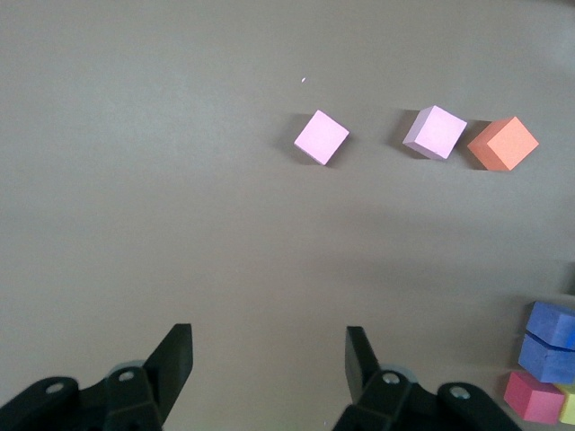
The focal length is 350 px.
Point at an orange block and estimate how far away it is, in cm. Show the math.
Location: (503, 144)
Opposite edges: (486, 126), (519, 162)
Size in the image = sqrt((519 - 486)^2 + (162 - 126)^2) = 49 px
Real size: about 8.1 cm
Distance from the camera = focal length * real size / size in the image = 350 * 8.1 / 49 = 57.9 cm
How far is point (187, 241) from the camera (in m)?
0.624
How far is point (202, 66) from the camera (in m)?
0.578
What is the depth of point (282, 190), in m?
0.611
